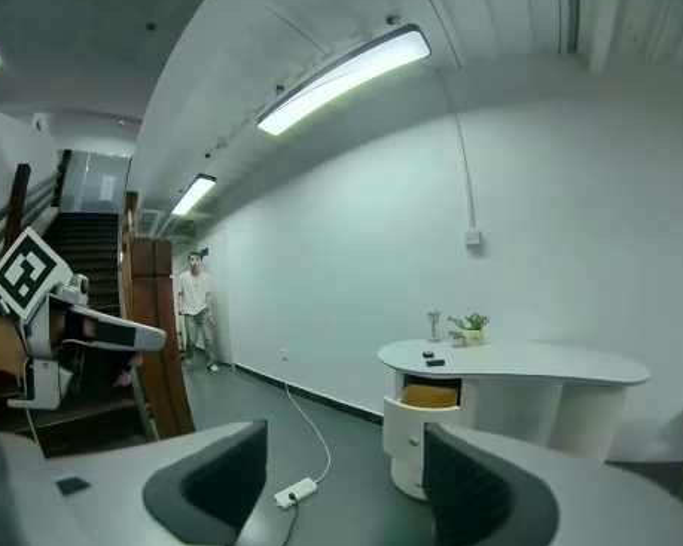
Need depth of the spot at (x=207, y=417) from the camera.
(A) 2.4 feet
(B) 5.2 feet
B
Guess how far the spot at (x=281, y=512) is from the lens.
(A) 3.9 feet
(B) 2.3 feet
B
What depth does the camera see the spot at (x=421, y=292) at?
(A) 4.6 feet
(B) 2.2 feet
A
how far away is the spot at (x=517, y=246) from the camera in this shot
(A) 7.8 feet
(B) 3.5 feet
B
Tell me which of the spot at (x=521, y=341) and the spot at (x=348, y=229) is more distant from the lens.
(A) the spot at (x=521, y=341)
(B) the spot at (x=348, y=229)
B
